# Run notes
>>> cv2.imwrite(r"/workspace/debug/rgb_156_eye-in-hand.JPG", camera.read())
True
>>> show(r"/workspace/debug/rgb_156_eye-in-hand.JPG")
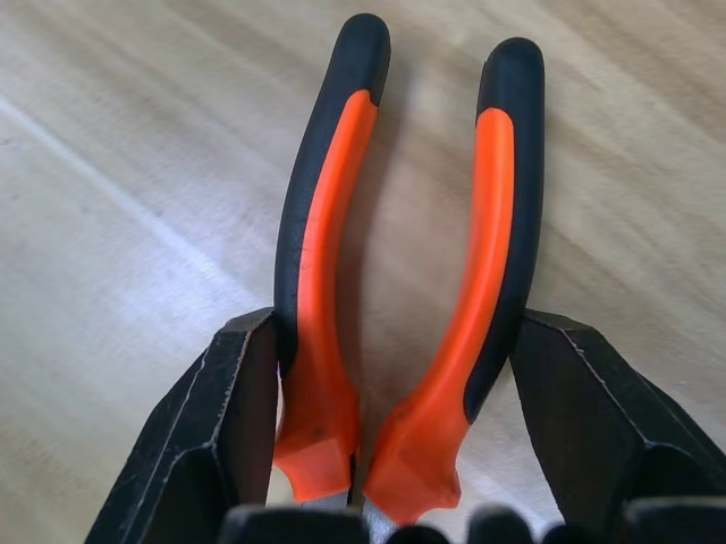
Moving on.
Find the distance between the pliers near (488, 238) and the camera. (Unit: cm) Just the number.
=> 9.2
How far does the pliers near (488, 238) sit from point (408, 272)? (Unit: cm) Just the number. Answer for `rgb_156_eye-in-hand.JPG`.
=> 2.5
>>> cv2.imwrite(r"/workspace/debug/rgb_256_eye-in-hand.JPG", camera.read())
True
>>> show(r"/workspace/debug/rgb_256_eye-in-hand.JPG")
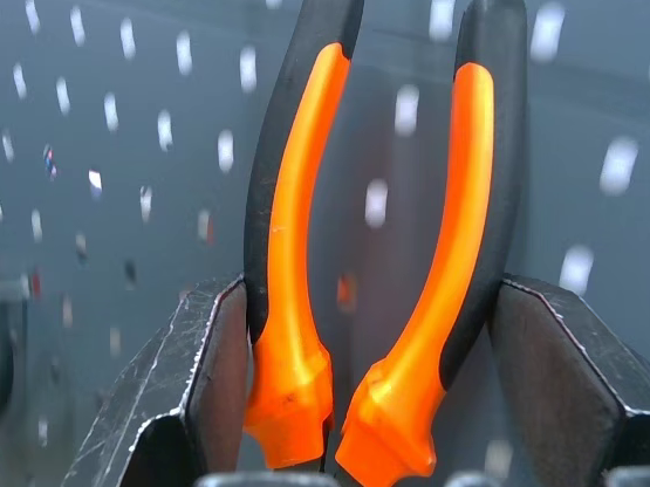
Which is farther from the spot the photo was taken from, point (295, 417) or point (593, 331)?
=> point (295, 417)
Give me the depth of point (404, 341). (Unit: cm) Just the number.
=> 9.1
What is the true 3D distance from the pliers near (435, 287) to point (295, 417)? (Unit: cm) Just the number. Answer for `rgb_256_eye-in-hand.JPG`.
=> 3.7
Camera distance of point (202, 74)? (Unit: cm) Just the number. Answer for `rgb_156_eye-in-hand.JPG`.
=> 11.9
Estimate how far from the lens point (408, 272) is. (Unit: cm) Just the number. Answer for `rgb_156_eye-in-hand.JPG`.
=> 11.1
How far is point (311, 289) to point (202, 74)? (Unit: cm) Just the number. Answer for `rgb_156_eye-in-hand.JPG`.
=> 7.1
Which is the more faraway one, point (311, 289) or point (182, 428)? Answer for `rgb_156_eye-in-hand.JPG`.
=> point (311, 289)
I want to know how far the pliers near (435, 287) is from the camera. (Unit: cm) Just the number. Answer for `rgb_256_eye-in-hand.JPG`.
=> 8.8
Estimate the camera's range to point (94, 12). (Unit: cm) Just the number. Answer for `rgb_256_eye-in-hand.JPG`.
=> 15.5
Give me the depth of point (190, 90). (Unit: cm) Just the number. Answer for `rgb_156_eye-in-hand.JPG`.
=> 11.9
